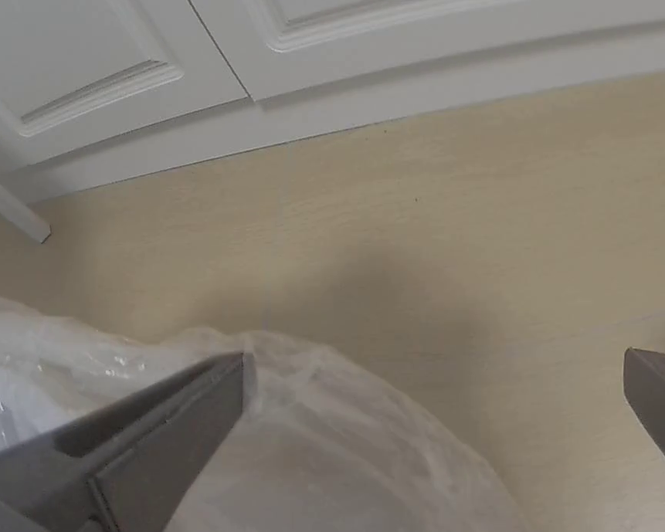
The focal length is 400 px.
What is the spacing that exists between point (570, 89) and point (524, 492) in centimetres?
37.8

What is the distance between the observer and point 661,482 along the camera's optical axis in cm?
20.0

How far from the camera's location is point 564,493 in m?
0.228

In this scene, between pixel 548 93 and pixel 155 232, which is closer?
pixel 548 93

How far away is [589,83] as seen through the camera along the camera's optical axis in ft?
1.106

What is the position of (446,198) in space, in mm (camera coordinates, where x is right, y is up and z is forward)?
(104, 60, 355)

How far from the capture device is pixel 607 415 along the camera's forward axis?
0.766ft

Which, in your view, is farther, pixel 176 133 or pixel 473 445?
pixel 176 133

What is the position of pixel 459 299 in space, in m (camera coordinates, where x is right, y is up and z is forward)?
(0.099, -0.030, 0.313)

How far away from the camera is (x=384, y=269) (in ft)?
1.155

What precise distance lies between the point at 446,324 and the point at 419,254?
0.068m

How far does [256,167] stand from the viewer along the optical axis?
18.67 inches

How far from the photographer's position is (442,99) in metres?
0.385

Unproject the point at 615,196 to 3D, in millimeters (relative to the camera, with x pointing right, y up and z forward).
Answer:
(241, 50, 285)

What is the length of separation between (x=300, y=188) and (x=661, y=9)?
1.352ft

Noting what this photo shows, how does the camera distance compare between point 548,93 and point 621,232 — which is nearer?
point 621,232

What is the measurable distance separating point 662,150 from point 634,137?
0.030 meters

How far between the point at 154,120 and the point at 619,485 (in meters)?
0.545

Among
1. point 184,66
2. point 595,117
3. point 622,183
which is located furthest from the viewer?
point 184,66

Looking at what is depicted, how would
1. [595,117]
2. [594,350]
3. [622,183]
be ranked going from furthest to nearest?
1. [595,117]
2. [622,183]
3. [594,350]

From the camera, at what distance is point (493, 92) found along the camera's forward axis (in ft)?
1.209

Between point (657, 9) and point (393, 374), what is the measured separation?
402 mm

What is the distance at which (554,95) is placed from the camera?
13.80 inches
